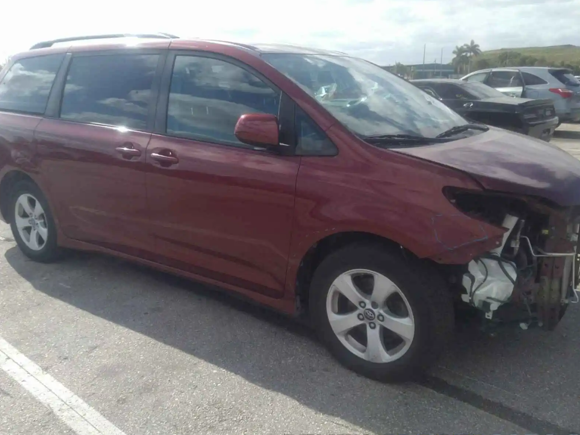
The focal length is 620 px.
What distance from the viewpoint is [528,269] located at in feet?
10.5

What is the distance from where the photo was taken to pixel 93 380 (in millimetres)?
3475

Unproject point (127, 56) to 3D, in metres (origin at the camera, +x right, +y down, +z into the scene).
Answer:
(-1.19, -1.18, 4.49)

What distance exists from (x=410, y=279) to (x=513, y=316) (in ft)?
2.04

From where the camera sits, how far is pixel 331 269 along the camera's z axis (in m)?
3.40

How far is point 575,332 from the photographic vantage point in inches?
154

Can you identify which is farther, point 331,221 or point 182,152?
point 182,152

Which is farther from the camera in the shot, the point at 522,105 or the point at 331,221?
the point at 522,105

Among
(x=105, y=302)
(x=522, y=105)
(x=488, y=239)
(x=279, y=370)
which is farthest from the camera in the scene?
(x=522, y=105)

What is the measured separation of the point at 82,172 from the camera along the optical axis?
4.62m

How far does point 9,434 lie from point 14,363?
2.48 feet

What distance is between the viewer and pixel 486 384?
3344 millimetres

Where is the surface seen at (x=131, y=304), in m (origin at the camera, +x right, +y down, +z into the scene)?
(-1.16, 0.63, 4.52)

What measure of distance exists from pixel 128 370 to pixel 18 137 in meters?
2.59

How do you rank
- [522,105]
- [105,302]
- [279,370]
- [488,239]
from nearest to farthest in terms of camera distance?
1. [488,239]
2. [279,370]
3. [105,302]
4. [522,105]

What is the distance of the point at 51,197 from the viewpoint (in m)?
5.00

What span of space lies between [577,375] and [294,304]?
163cm

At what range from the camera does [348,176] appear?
332 centimetres

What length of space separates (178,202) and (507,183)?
6.74 ft

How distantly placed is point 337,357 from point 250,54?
75.1 inches

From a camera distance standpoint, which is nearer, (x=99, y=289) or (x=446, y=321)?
(x=446, y=321)

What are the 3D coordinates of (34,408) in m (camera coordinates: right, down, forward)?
(-1.33, 0.99, 3.22)

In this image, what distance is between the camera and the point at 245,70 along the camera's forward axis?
380 centimetres
